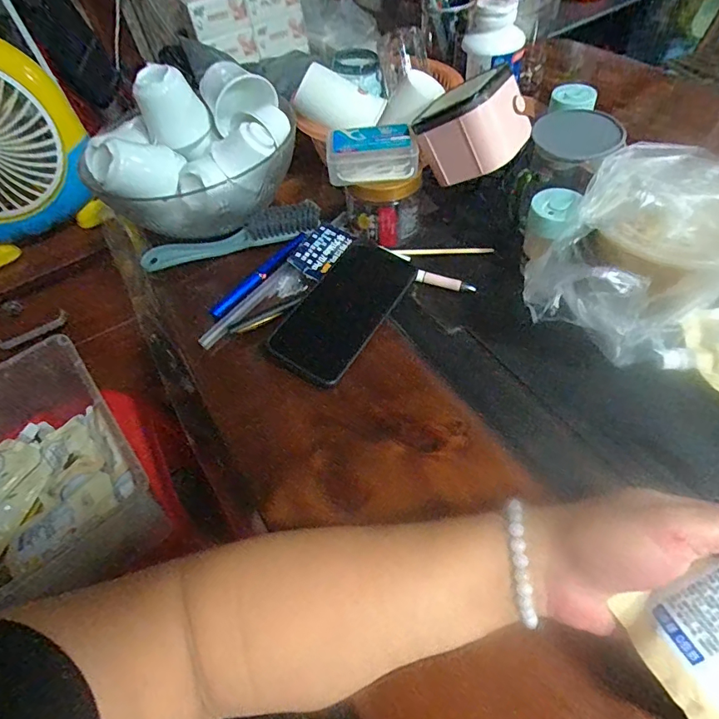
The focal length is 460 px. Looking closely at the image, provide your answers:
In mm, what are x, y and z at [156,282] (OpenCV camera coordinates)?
(-230, -87, 526)

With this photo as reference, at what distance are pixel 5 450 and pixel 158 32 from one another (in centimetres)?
117.5

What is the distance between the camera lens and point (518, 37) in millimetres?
557

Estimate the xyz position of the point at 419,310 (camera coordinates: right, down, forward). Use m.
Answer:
(0.058, -0.047, 0.453)

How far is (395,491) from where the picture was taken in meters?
0.34

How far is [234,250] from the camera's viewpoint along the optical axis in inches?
20.65

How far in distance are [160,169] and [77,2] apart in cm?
90.3

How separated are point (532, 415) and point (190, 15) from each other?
1211mm

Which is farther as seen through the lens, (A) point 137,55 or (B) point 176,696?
(A) point 137,55

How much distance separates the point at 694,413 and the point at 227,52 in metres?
1.26

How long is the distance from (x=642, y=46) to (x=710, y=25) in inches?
10.85

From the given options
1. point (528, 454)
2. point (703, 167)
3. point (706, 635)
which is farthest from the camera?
point (703, 167)

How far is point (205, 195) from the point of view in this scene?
451mm

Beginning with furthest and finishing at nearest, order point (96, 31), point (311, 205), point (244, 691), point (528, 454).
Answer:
1. point (96, 31)
2. point (311, 205)
3. point (528, 454)
4. point (244, 691)

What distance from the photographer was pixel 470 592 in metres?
0.24

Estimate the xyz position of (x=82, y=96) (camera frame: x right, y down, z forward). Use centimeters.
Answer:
(-58.7, -55.7, 98.6)

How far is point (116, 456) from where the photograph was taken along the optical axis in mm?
529

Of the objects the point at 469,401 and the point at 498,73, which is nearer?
the point at 469,401

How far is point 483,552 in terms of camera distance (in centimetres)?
24.3

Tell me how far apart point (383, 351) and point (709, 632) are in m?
0.28

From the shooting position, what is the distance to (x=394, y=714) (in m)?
0.27

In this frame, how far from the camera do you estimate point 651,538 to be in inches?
8.36
